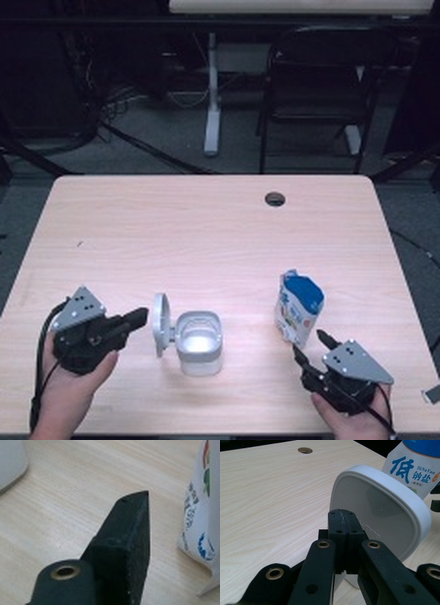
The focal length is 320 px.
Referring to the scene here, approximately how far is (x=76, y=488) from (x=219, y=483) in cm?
13.3

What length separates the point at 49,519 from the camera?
20.9 centimetres

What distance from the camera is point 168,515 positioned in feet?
0.675

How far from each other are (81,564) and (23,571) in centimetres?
12.0

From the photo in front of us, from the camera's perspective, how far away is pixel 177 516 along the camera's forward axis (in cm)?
20.4

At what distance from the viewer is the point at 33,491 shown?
226mm

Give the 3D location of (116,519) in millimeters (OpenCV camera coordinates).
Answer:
(2, -1, 86)

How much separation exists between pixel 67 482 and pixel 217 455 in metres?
0.142

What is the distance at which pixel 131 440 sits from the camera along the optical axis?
259mm

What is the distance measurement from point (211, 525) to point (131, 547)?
6.1 centimetres

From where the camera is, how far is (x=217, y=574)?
0.470 ft

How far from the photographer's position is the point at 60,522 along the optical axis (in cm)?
20.6

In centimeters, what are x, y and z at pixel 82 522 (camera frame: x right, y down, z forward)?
(-1.5, 0.0, 20.5)

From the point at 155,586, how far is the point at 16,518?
94 millimetres

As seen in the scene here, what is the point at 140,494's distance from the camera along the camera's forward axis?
100 millimetres

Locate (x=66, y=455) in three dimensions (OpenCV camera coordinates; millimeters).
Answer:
(-31, -50, 249)

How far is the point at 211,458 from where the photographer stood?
111 mm
